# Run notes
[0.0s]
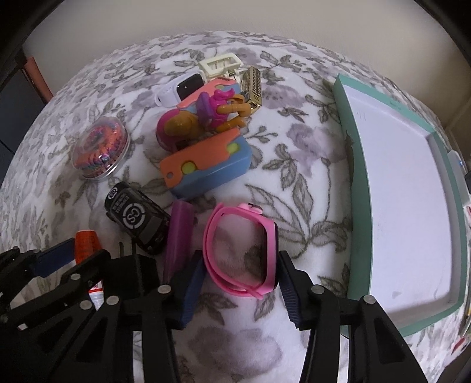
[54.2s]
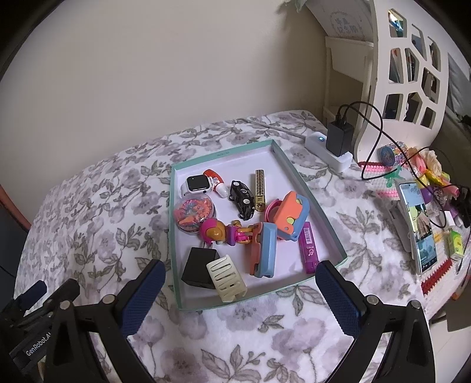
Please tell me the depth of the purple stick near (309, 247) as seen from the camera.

23.8 centimeters

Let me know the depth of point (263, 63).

41.6 centimeters

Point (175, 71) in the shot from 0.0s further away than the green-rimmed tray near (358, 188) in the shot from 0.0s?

Yep

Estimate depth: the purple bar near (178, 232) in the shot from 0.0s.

11.3 centimeters

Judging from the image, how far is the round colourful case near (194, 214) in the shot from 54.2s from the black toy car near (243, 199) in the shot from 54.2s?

8.0 centimeters

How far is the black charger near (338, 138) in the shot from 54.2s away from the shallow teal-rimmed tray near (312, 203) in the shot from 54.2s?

14.7 centimeters

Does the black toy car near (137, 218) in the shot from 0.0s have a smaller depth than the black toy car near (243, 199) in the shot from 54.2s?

Yep

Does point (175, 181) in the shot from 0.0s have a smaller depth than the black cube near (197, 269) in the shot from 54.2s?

Yep

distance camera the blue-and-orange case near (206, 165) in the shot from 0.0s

12.8 centimeters

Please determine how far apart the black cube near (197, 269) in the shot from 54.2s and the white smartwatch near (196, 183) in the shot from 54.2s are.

14.5 centimeters

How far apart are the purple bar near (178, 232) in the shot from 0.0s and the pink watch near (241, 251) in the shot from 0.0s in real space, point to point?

4.6 centimeters

